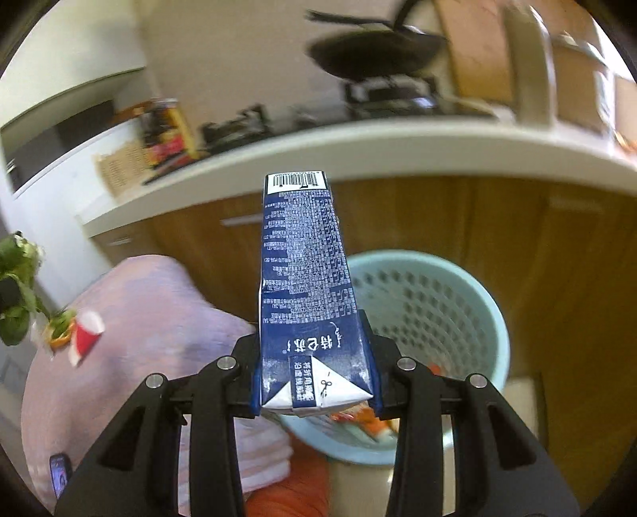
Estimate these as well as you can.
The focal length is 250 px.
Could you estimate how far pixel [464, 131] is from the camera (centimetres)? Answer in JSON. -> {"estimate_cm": 19.8}
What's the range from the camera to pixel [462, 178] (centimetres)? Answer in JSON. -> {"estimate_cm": 24.8}
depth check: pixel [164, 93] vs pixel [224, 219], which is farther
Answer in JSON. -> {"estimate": "pixel [164, 93]"}
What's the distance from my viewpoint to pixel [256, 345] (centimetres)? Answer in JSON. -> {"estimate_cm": 8.4}
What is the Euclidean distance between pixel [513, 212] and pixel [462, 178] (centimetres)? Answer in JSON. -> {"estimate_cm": 9.9}
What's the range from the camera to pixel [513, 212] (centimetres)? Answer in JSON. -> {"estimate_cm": 25.1}
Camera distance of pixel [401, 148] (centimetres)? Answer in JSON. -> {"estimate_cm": 23.1}
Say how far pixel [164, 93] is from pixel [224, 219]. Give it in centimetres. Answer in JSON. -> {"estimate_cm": 91.2}
